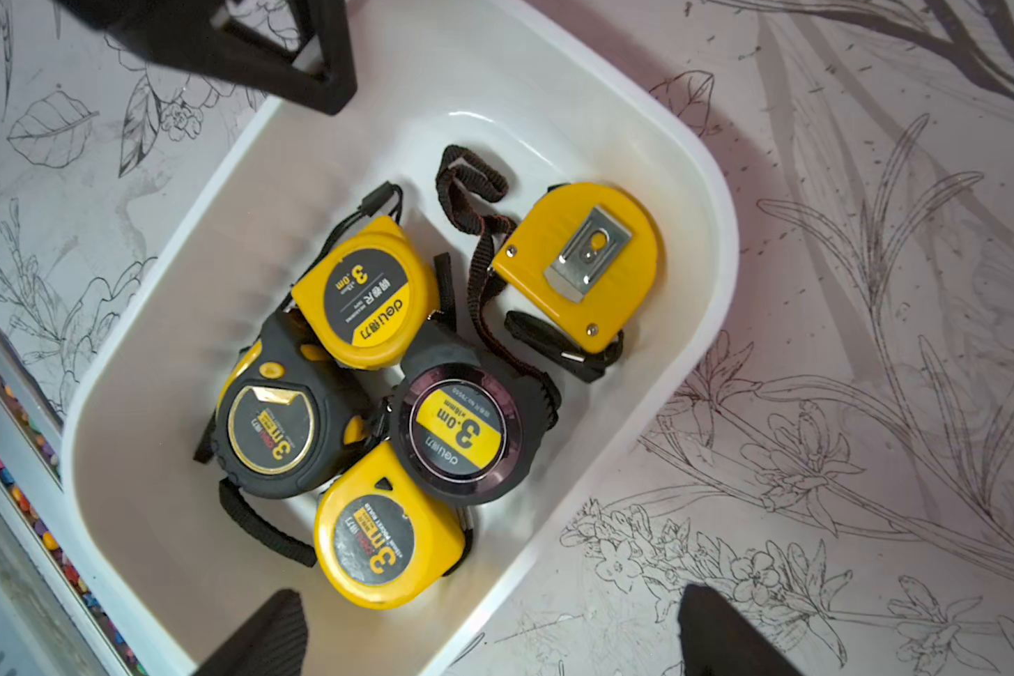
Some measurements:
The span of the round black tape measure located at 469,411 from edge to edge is 6.0 centimetres.
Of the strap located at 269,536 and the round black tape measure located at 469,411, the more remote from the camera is the strap.
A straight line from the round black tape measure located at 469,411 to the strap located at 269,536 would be 12.2 centimetres long.
